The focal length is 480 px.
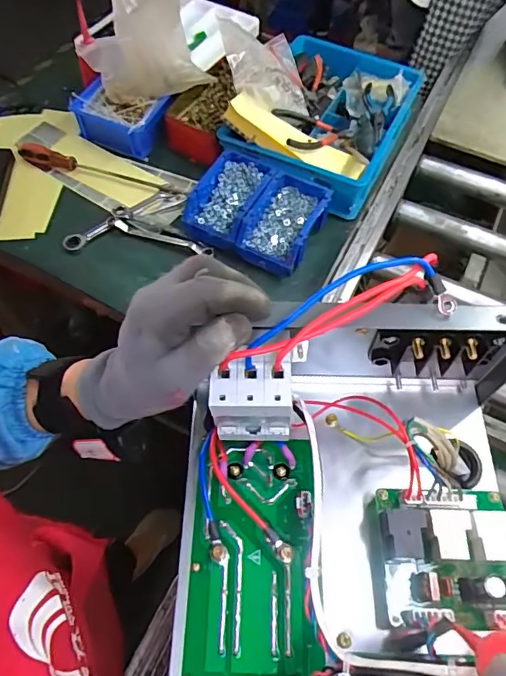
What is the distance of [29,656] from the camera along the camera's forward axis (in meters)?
0.263

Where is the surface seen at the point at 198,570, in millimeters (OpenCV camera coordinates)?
(-40, 173, 359)

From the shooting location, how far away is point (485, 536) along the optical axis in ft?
1.100

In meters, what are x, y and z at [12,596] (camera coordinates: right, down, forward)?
(-0.138, 0.149, 0.278)

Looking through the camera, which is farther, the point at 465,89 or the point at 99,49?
the point at 465,89

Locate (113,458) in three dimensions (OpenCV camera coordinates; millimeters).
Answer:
(-116, 100, 401)

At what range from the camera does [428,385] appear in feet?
1.423

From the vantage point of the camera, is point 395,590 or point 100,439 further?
point 100,439

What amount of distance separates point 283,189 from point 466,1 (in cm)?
70.0

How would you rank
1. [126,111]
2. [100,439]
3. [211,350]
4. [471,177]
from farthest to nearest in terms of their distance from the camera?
[471,177]
[126,111]
[100,439]
[211,350]

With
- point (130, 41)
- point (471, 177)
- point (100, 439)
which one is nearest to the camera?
point (100, 439)

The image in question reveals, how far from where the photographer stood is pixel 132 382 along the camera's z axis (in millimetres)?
320

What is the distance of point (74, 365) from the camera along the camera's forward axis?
1.209 ft

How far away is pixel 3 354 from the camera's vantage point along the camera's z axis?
1.244ft

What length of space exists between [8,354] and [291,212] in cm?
55.5

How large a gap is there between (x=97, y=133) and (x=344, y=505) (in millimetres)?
817

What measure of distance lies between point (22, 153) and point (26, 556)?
30.90 inches

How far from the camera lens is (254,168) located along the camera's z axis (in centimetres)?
83.5

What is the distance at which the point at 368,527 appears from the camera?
0.382 metres

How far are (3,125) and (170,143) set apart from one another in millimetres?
358

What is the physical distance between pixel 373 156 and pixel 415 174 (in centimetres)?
24.1

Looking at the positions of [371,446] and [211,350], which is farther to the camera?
[371,446]

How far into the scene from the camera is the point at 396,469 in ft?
1.314
